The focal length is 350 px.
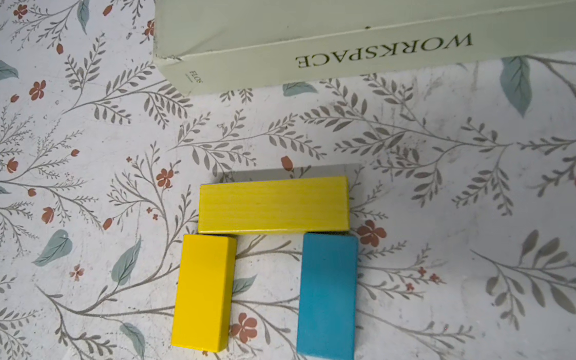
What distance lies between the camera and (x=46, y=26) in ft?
0.94

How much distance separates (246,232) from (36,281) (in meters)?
0.16

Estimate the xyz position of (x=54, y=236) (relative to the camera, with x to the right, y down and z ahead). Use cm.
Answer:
(-17.0, 3.9, 23.8)

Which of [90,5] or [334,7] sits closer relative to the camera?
[334,7]

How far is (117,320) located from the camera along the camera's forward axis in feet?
0.71

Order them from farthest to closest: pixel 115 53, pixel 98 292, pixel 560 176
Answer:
pixel 115 53
pixel 98 292
pixel 560 176

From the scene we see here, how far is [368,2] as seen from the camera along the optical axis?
190mm

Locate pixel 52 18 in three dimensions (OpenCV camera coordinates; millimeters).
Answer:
(-203, -129, 287)

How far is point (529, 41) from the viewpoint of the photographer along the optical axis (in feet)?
0.65

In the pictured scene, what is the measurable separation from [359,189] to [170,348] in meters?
0.15

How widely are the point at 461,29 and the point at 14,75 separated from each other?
1.104ft

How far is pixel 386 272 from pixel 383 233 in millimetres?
20

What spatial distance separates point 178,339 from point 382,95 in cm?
18.2

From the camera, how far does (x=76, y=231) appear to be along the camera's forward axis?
9.30 inches

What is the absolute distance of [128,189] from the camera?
0.24m

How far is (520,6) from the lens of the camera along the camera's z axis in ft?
0.57

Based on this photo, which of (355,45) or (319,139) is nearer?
(355,45)

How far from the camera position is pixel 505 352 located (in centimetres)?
17.7

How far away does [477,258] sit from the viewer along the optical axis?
18.9 cm

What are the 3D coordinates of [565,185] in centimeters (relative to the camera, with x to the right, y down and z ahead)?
(14.4, 0.3, 19.0)

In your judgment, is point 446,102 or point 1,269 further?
point 1,269

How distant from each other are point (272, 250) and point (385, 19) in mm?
135

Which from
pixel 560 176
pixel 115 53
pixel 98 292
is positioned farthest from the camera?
pixel 115 53
